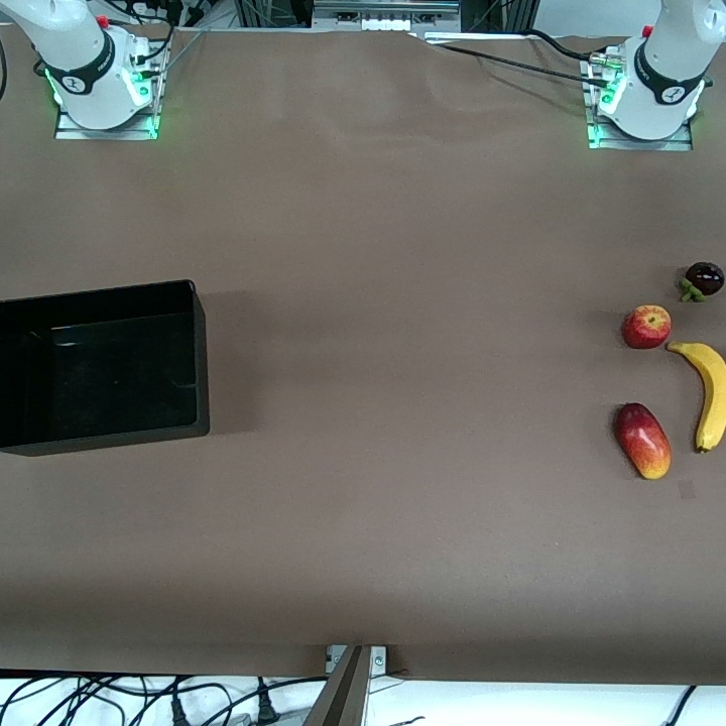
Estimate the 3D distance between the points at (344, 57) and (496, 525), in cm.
94.1
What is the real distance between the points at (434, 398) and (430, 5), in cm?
166.0
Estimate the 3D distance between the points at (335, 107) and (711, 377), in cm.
83.7
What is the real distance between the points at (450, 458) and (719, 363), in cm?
46.5
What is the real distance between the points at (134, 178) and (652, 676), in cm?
120.2
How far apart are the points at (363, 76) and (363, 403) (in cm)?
66.6
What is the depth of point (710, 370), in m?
1.083
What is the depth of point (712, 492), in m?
1.043
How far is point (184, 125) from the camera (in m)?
1.265
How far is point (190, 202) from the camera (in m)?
1.213
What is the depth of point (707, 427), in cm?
105.1
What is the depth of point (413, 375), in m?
1.104
